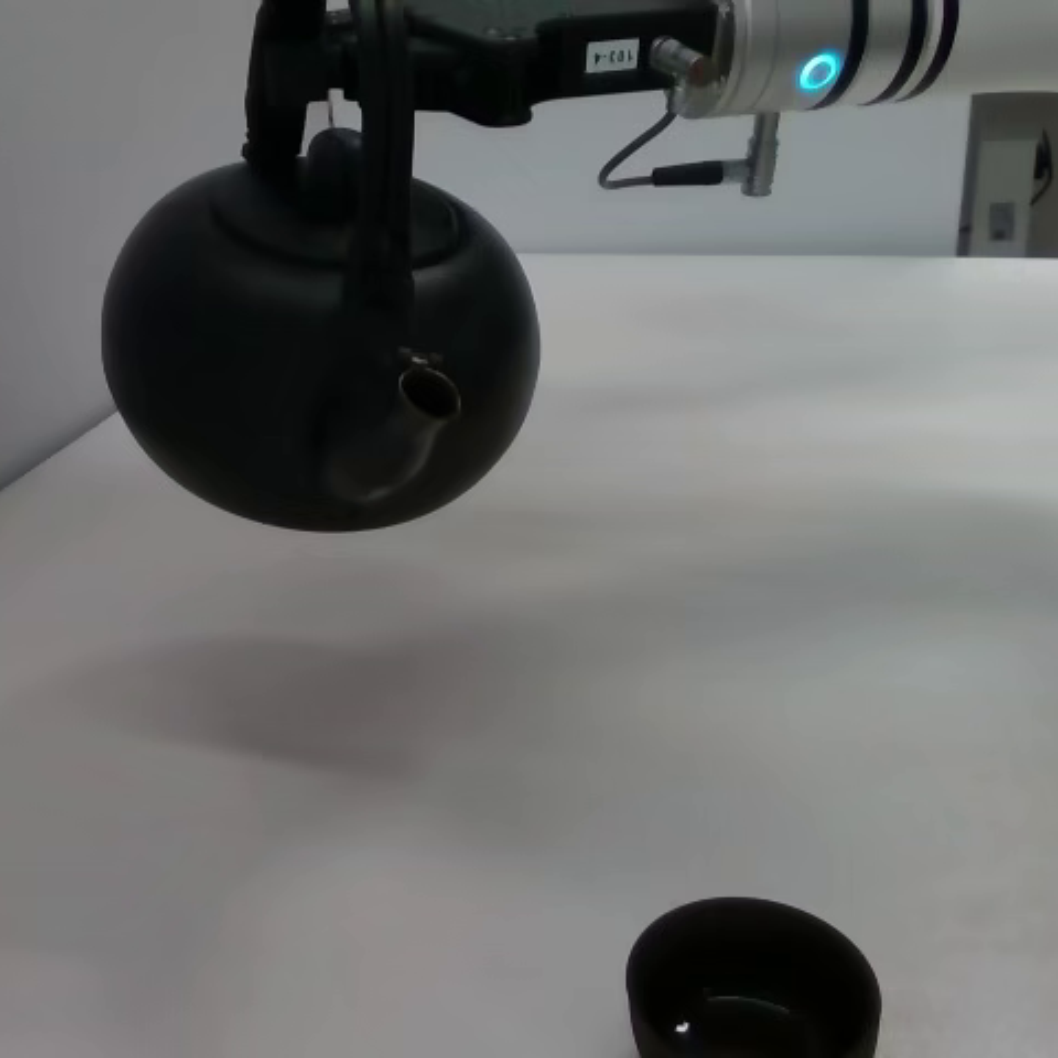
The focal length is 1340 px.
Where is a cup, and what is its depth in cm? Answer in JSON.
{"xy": [752, 990], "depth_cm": 30.7}
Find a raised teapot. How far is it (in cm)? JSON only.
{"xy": [320, 364], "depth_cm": 33.9}
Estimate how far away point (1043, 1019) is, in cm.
30.7
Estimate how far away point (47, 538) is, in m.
0.588
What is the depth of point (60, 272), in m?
0.667
